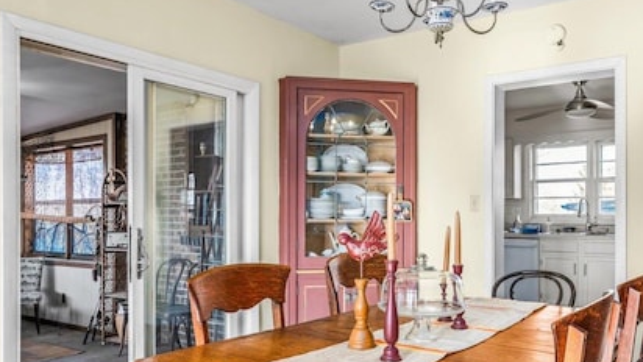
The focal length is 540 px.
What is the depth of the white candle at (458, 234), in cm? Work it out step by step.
Opposite edges: (457, 210), (457, 266)
True span: about 19.7 cm
Apparent span = 266 - 210 = 56 px
Distance = focal length * true span / apparent span = 540 * 19.7 / 56 = 190.0 cm
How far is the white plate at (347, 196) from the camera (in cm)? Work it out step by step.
Opposite edges: (323, 190), (363, 197)
True span: about 30.4 cm
Apparent span = sqrt((363 - 323)^2 + (197 - 190)^2) = 41 px
Distance = focal length * true span / apparent span = 540 * 30.4 / 41 = 400.4 cm
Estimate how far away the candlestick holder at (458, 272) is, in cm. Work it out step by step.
Opposite edges: (459, 263), (459, 330)
True span: about 24.2 cm
Apparent span = 330 - 263 = 67 px
Distance = focal length * true span / apparent span = 540 * 24.2 / 67 = 195.0 cm
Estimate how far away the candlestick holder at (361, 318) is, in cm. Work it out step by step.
Opposite edges: (355, 279), (363, 350)
True span: about 21.7 cm
Apparent span = sqrt((363 - 355)^2 + (350 - 279)^2) = 71 px
Distance = focal length * true span / apparent span = 540 * 21.7 / 71 = 165.0 cm
